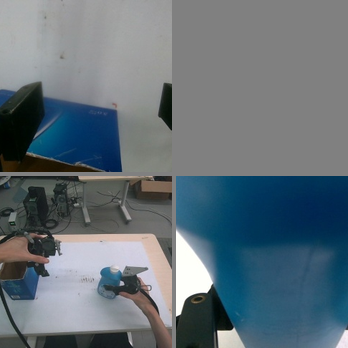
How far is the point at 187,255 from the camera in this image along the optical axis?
0.249 m

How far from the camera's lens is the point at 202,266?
0.228 m

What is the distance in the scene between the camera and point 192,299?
7.6 centimetres

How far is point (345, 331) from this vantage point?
0.462 ft

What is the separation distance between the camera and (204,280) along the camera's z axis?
0.688 feet

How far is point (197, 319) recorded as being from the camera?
62 mm

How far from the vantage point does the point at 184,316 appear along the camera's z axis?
0.064m

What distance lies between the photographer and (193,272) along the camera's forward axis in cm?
22.1

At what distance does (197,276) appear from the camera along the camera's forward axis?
215 mm
